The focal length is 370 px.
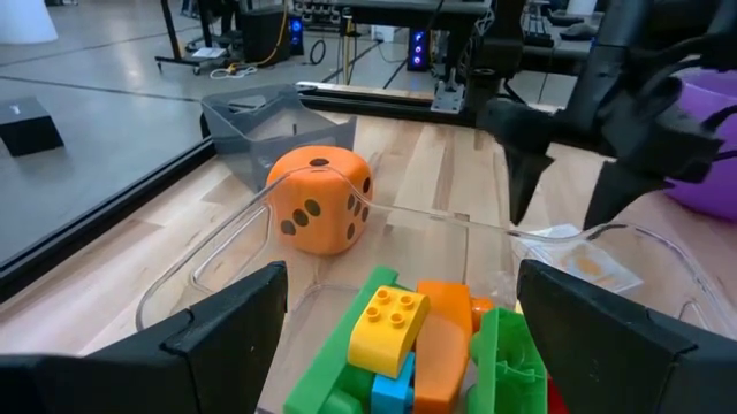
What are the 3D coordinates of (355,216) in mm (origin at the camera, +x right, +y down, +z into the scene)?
(-16, 5, 350)

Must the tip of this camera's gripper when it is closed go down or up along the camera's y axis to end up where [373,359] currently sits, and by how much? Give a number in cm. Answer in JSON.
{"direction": "down", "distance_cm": 6.7}

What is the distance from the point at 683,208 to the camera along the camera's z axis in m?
0.443

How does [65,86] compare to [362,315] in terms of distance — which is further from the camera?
[65,86]

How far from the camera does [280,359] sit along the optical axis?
0.854 ft

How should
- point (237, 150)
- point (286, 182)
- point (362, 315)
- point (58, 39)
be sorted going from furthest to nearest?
point (58, 39), point (237, 150), point (286, 182), point (362, 315)

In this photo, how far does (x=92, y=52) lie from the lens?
14.752 ft

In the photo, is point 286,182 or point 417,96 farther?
point 417,96

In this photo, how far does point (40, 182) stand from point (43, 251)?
7.936ft

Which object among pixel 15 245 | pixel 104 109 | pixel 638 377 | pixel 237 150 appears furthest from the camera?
pixel 104 109

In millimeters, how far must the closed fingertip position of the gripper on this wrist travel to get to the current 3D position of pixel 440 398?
130

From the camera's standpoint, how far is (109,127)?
2.793m

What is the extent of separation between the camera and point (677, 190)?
0.437 m

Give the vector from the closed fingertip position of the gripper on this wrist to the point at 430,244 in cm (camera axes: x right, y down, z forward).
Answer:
(4.9, 1.4, 26.7)

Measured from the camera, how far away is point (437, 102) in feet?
2.196

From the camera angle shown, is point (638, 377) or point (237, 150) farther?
point (237, 150)

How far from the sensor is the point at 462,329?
0.244 m

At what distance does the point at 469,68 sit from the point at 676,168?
0.415 metres

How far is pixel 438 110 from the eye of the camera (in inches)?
25.54

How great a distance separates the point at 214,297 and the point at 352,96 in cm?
68.8

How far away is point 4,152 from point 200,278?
3124 millimetres

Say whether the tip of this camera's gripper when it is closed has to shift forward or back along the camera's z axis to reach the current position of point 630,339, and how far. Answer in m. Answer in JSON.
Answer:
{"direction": "back", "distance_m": 0.043}

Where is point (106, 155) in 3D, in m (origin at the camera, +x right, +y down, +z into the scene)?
(-1.731, -0.361, 2.412)

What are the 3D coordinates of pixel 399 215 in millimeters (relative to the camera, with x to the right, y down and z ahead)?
(30, 5, 418)

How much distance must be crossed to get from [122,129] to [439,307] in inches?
126.68

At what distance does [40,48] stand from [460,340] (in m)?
6.082

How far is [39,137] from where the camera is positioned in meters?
2.466
